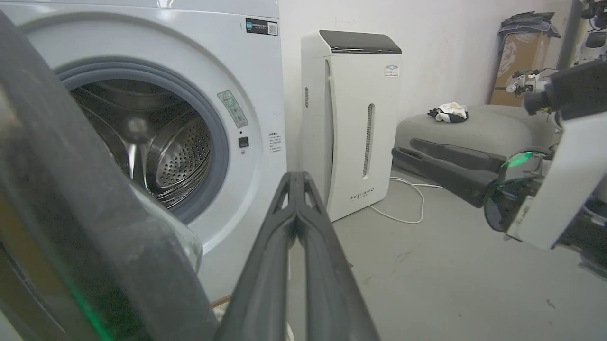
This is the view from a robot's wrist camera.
### Which way should the washer at (135, 52) slide to reach the farther side edge of the photo, left or right?
Right.

### Does the washer at (135, 52) appear somewhere other than right of the photo's centre?
Yes.

